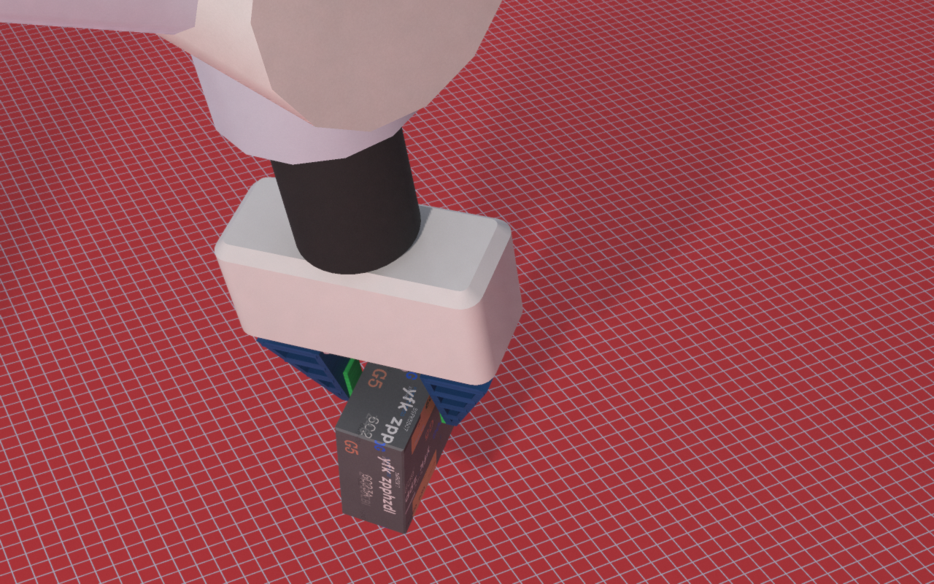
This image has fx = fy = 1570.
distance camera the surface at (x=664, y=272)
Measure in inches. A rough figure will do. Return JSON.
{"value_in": 38}
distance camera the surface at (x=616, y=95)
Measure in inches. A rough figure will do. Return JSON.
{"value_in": 45}
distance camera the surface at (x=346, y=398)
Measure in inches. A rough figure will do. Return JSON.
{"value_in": 27}
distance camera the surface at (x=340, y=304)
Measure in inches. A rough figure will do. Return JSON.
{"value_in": 23}
